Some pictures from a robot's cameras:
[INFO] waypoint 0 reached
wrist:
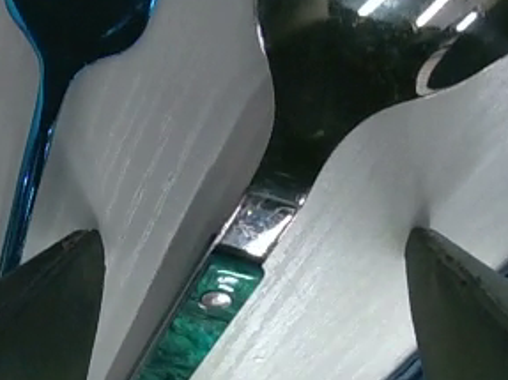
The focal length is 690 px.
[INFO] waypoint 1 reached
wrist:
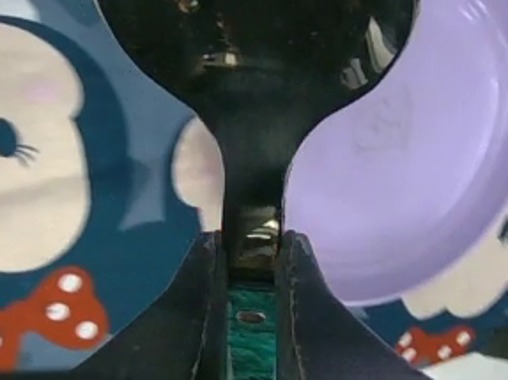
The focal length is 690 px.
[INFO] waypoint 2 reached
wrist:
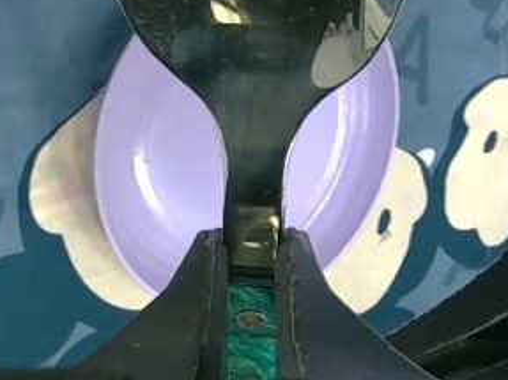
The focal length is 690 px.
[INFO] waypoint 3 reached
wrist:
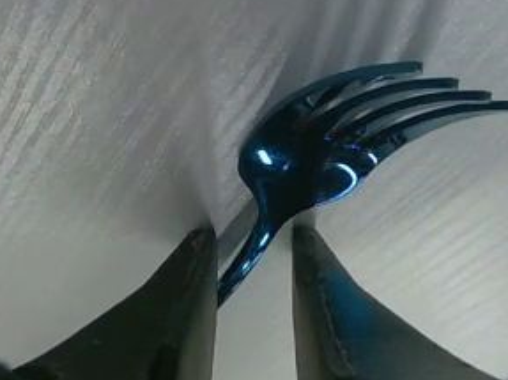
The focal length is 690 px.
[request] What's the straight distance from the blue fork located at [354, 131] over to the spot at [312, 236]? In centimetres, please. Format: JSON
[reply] {"answer_cm": 2.8}
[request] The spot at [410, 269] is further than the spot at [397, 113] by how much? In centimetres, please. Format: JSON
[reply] {"answer_cm": 4.2}
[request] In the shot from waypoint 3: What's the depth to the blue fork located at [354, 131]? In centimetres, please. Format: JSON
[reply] {"answer_cm": 11.5}
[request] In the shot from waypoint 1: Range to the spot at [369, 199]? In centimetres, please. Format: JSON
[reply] {"answer_cm": 40.4}
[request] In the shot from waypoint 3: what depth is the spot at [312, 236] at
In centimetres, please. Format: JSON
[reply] {"answer_cm": 13.6}
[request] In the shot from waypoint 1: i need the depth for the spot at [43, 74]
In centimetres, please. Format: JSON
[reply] {"answer_cm": 29.5}
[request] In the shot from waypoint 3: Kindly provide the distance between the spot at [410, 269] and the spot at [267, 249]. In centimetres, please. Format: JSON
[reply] {"answer_cm": 3.3}
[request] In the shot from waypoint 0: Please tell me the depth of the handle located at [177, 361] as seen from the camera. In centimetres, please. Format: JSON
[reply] {"answer_cm": 16.8}
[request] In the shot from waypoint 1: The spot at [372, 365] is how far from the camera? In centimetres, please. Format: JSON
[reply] {"answer_cm": 8.1}
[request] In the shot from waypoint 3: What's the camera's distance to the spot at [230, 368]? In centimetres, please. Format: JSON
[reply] {"answer_cm": 19.8}
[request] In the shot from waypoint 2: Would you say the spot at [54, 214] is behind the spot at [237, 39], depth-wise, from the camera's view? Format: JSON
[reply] {"answer": true}
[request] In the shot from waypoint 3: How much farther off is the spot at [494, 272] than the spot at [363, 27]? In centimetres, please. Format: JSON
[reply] {"answer_cm": 5.5}
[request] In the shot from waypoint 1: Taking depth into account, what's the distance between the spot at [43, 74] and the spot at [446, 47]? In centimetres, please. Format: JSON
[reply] {"answer_cm": 21.8}
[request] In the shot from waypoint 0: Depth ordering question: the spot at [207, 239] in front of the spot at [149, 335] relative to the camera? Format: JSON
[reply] {"answer": true}
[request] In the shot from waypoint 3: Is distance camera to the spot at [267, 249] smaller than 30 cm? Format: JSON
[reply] {"answer": true}
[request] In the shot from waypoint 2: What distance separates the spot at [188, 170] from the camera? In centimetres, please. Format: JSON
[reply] {"answer_cm": 37.5}
